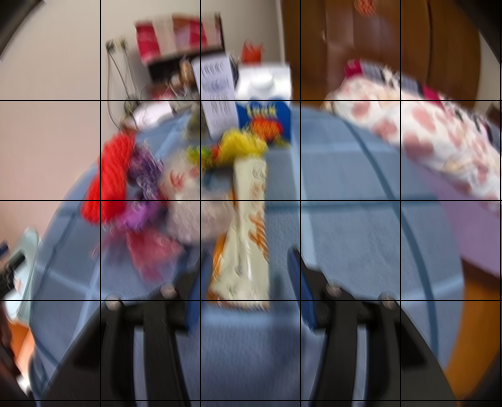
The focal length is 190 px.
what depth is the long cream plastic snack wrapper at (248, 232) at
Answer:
15.4 centimetres
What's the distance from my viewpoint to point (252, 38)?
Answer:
203.4 centimetres
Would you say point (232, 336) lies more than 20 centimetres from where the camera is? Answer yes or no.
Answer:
no
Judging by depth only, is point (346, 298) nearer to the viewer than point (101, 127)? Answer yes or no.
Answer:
yes
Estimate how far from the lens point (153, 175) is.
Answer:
16.0 centimetres
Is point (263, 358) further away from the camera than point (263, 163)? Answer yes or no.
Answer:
no
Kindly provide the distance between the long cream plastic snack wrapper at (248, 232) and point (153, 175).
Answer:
9.9 centimetres
